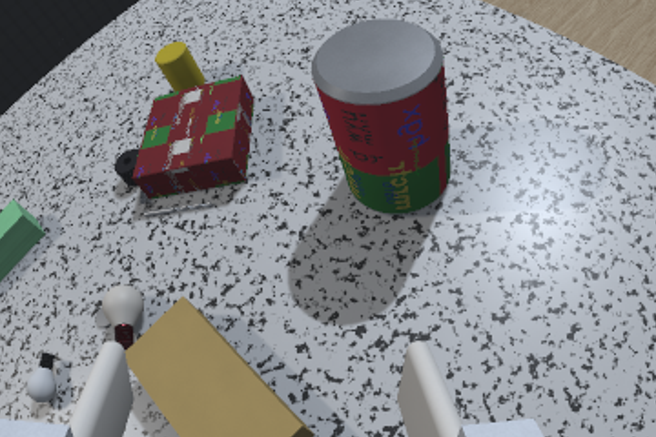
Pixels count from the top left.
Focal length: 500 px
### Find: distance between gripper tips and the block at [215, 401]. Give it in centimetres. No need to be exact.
About 16 centimetres from the block at [215, 401].

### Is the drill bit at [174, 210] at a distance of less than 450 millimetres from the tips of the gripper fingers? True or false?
True

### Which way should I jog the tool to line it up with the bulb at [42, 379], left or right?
Left.

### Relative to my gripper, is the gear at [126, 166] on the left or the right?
That's left.

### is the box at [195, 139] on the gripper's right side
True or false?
False

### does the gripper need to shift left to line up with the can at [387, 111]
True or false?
False

